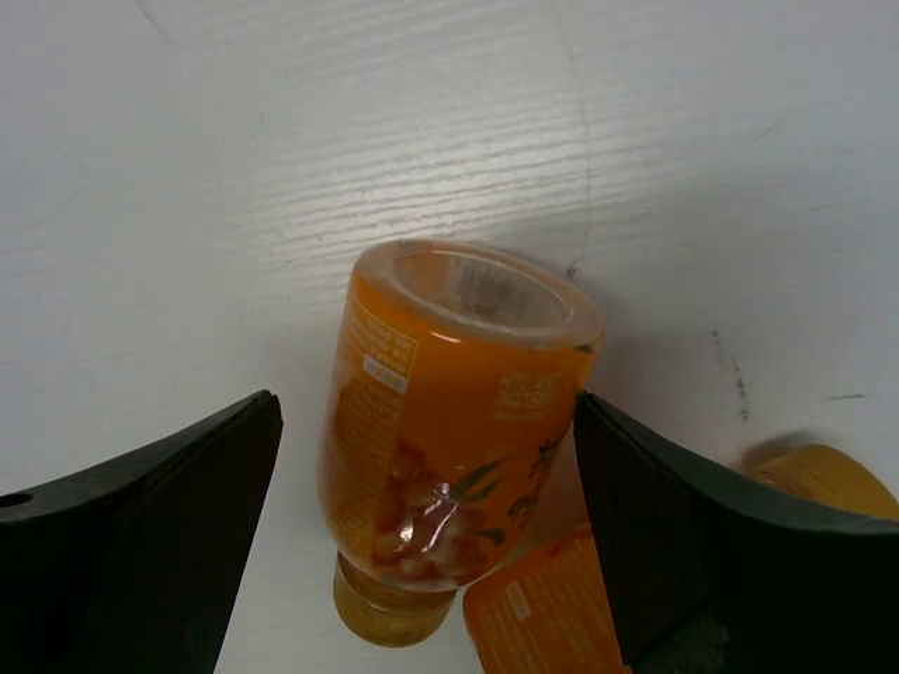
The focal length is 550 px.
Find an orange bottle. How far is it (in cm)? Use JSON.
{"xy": [467, 350], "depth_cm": 11.3}
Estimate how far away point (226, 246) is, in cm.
19.1
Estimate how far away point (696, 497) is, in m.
0.079
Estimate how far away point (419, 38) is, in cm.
17.1
